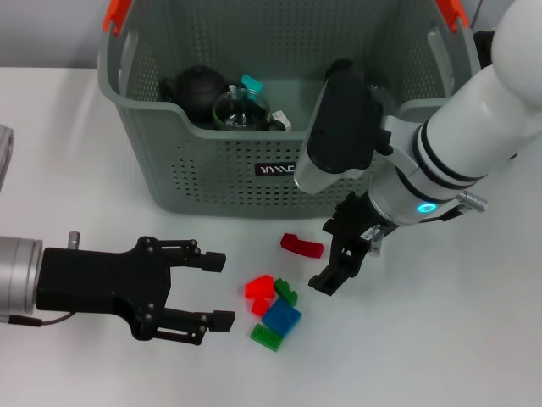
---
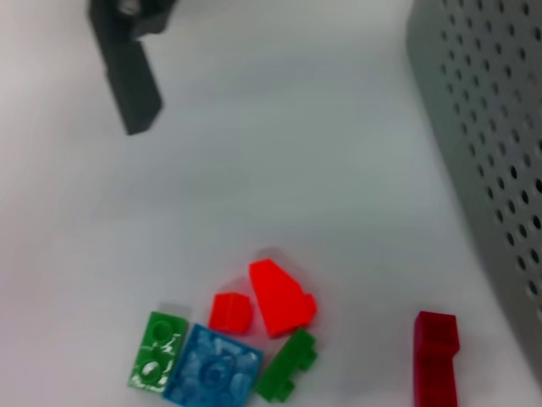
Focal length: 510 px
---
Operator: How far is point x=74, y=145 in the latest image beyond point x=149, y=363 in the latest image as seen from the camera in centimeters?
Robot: 3.9 cm
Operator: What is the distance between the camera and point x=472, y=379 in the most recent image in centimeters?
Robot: 22.4 cm
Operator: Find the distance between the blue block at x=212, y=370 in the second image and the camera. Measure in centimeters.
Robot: 21.6 cm
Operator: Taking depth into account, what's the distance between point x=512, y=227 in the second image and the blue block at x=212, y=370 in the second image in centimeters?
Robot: 13.3 cm
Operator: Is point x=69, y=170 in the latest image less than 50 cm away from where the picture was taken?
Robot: yes
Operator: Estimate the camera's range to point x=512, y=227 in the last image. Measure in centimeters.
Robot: 20.0 cm
